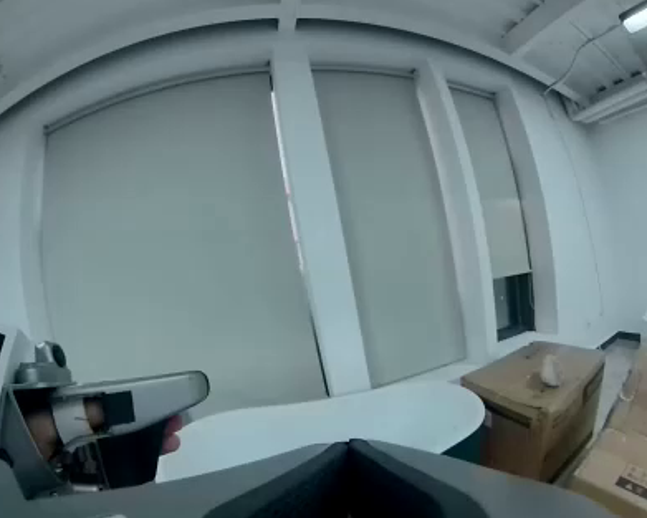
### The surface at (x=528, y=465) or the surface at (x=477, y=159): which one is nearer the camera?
surface at (x=528, y=465)

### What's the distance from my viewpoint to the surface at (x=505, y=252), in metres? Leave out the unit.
1.8

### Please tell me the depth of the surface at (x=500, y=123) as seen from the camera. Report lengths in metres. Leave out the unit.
2.0

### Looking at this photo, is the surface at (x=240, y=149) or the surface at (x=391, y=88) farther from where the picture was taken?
surface at (x=391, y=88)

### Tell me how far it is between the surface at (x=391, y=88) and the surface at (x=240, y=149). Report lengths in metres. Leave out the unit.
1.2

